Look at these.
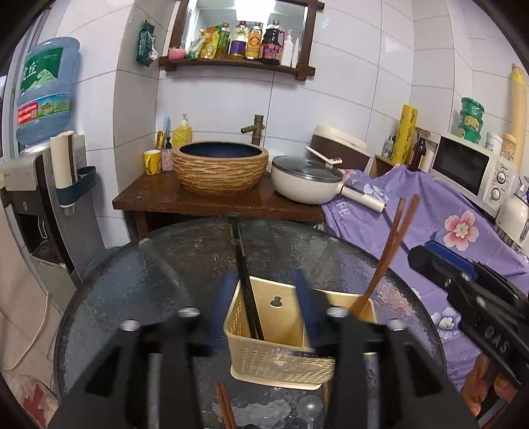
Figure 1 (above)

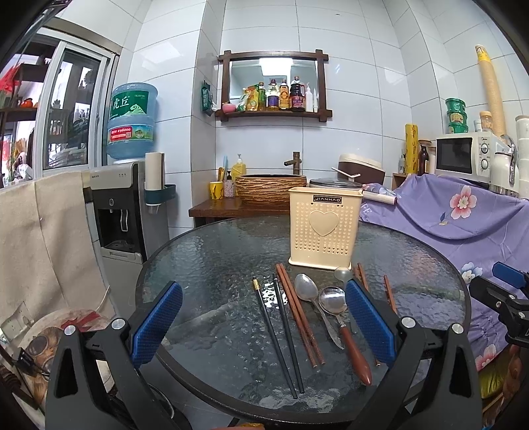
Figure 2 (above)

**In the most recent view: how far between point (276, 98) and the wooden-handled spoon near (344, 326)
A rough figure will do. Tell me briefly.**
Looks like 51 in.

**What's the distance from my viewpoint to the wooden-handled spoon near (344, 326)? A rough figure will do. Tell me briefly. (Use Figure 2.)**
Its depth is about 9 in.

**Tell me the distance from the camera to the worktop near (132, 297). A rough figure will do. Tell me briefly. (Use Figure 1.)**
12 in from the camera.

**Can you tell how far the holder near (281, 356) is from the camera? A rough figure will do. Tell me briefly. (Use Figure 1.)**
Depth: 6 in.

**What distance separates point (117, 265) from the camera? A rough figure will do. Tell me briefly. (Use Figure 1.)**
Approximately 14 in.

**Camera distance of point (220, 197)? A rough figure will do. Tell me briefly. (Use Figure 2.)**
49 in from the camera.

